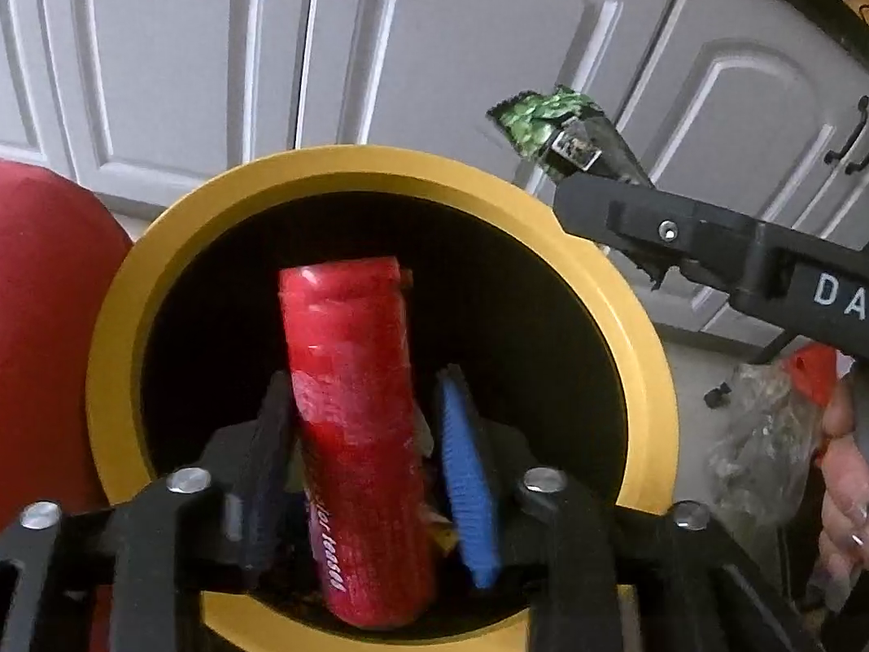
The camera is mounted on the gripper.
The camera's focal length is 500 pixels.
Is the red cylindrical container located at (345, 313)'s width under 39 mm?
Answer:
Yes
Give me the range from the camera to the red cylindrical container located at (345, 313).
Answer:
Roughly 9.9 cm
